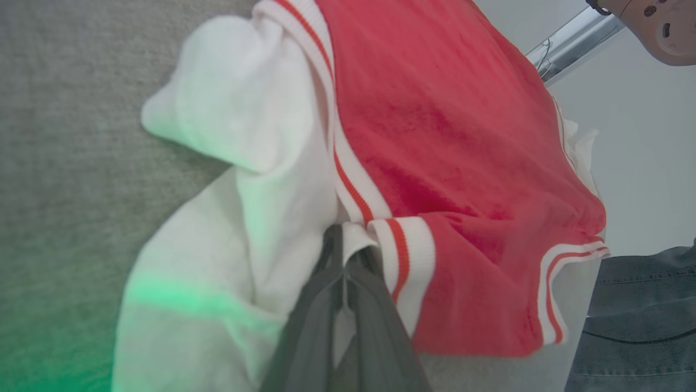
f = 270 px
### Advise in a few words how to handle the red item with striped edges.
Grip an edge and lift gently

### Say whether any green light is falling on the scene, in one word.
Yes

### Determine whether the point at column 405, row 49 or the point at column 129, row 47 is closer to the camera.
the point at column 129, row 47

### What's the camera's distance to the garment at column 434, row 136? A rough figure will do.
roughly 0.13 m

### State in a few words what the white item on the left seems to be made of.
Soft fabric

